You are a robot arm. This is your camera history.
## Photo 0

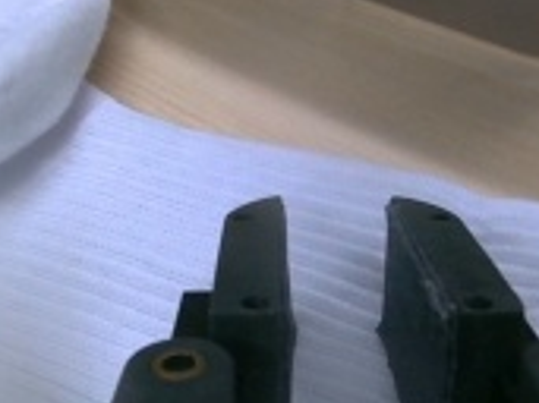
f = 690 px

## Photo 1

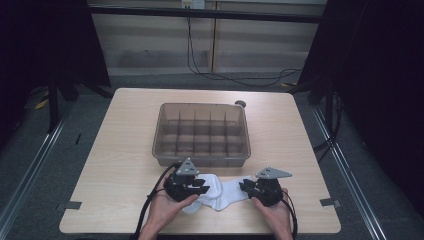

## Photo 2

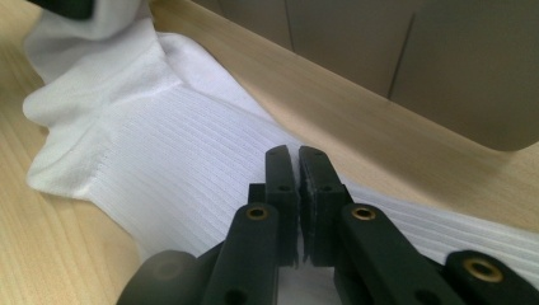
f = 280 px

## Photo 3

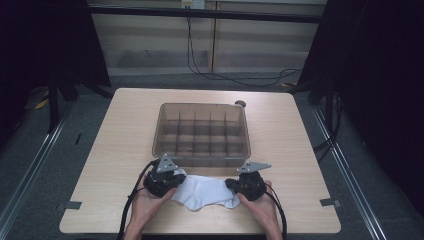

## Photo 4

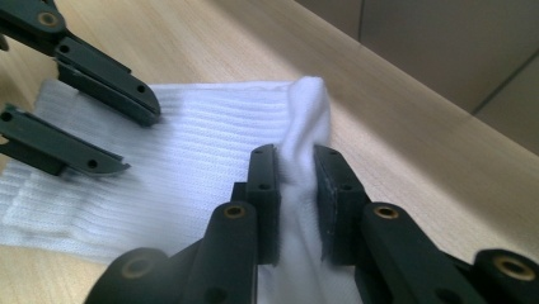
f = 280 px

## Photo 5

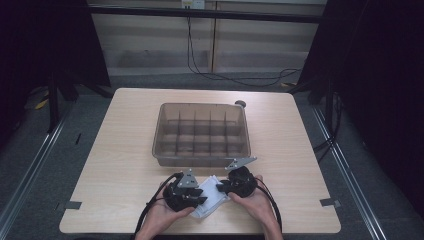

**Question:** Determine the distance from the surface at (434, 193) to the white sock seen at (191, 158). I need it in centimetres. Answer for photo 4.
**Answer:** Around 10 cm.

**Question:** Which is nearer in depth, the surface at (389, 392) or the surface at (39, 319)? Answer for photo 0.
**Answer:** Pretty sure it's the surface at (389, 392).

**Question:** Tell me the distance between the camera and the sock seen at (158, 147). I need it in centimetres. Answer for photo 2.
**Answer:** I'd estimate 13 cm.

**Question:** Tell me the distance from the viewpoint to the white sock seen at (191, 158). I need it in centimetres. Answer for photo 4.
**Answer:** Roughly 11 cm.

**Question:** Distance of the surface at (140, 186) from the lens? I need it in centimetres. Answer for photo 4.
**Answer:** Its depth is about 12 cm.

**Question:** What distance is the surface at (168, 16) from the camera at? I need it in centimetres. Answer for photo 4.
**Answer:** 17 cm from the camera.

